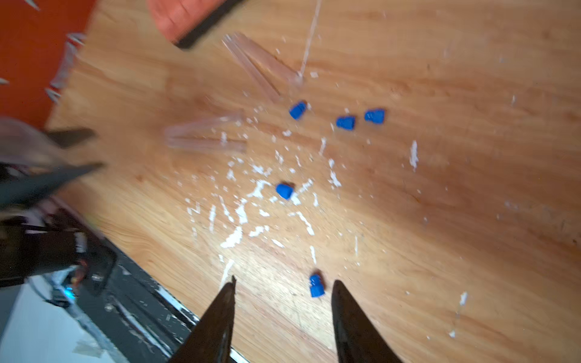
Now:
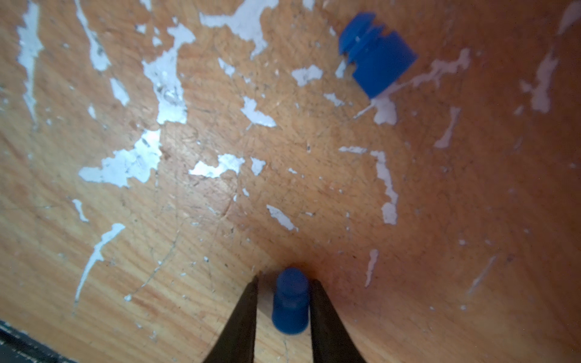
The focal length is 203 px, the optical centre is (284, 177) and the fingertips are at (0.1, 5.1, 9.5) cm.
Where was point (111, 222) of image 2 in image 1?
[229, 260]
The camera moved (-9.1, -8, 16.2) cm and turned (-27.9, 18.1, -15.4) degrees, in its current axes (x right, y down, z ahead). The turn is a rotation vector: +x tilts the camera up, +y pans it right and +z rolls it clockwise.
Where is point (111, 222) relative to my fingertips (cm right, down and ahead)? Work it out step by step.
Match in image 1: (229, 260)
Lens distortion: small, but non-square pixels can throw off triangulation
Estimated depth ≈ 8.9 cm
Right of the camera ≈ -7.5 cm
Down from the camera ≈ 1.8 cm
From the fingertips = (right, down, depth) - fingertips = (-7.5, 1.8, 8.9) - (0.1, 5.1, 9.5) = (-7.6, -3.3, -0.6) cm
Between the fingers? no
